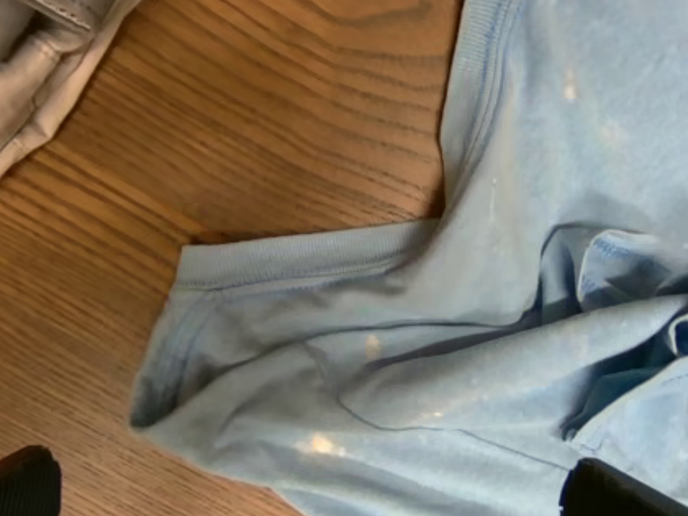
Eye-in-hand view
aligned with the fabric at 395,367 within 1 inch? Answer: no
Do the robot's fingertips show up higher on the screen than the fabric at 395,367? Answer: no
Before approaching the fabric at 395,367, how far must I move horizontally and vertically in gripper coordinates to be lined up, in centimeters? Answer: right by 3.4 centimeters, then down by 5.4 centimeters
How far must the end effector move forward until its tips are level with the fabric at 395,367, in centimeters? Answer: 11.3 centimeters
